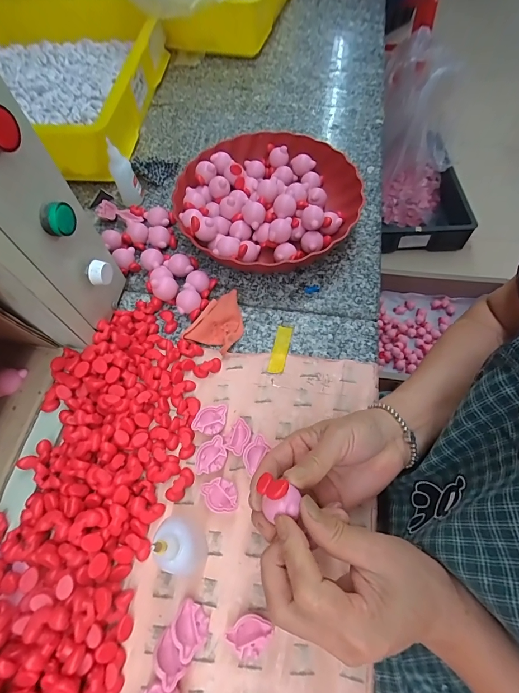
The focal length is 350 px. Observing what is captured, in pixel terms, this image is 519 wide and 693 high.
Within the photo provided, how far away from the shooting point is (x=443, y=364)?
343 millimetres

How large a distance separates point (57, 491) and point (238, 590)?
18.3 centimetres

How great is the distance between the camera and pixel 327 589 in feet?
0.658

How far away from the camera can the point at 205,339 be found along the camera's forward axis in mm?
398

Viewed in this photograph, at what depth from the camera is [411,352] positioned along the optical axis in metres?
1.181

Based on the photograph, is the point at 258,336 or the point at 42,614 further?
the point at 258,336

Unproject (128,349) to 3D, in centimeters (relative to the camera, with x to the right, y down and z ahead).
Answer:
(-14.6, 0.3, 38.7)

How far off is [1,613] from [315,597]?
0.249 metres

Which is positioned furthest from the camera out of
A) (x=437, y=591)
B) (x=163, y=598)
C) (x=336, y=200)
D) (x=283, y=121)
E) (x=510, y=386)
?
(x=283, y=121)

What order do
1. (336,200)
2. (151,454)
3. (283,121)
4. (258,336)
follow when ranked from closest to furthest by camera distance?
(151,454)
(258,336)
(336,200)
(283,121)

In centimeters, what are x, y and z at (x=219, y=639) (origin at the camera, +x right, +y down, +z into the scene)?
(-3.2, 23.2, 27.5)

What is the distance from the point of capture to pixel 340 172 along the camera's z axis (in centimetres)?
48.6

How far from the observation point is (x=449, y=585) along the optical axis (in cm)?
22.9

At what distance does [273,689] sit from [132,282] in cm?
43.9

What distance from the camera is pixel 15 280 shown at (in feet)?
0.910

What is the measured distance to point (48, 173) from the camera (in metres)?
0.302

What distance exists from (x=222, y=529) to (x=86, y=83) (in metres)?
0.792

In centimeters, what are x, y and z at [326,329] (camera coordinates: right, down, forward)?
(7.8, -1.9, 40.7)

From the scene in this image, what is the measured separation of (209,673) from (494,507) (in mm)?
243

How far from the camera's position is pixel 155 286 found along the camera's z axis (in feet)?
1.325

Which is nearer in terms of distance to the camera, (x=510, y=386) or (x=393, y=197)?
(x=510, y=386)

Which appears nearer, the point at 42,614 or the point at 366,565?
the point at 366,565
